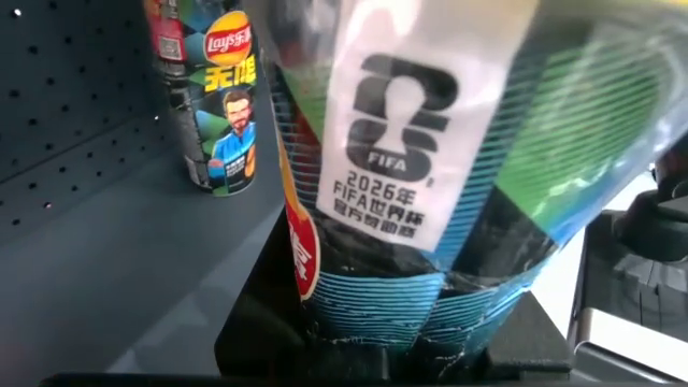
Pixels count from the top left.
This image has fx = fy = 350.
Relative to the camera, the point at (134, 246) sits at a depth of 12.1 inches.
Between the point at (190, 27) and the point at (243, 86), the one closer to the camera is the point at (190, 27).
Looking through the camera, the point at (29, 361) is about 9.2 inches away.
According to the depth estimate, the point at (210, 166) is 13.0 inches from the camera.
